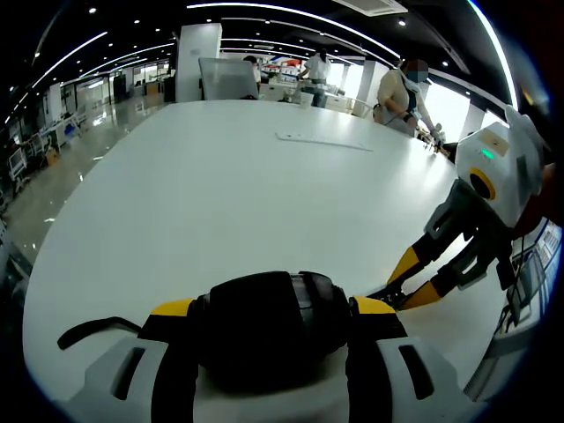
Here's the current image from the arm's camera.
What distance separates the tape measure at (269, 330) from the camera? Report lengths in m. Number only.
0.065
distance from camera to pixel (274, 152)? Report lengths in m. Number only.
0.375
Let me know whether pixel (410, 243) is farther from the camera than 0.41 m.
no
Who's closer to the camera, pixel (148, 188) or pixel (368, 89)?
pixel (148, 188)
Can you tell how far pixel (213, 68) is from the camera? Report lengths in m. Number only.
0.795
